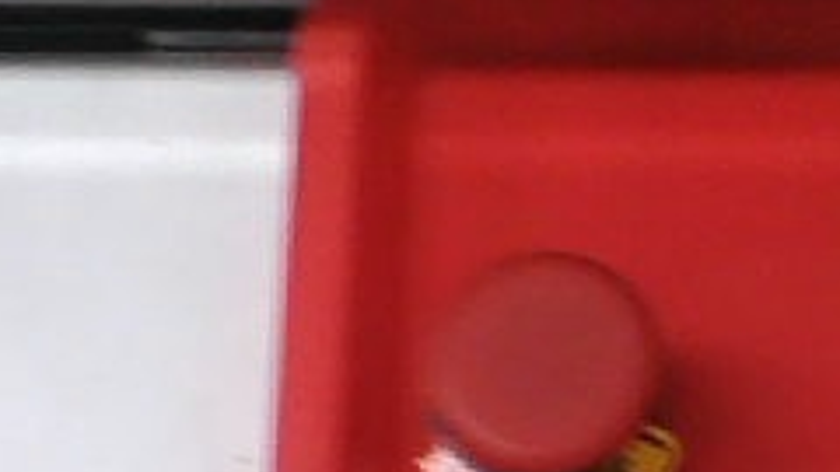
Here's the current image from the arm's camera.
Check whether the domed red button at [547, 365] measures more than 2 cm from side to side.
Yep
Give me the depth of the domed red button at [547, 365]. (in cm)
The depth is 27.4 cm.
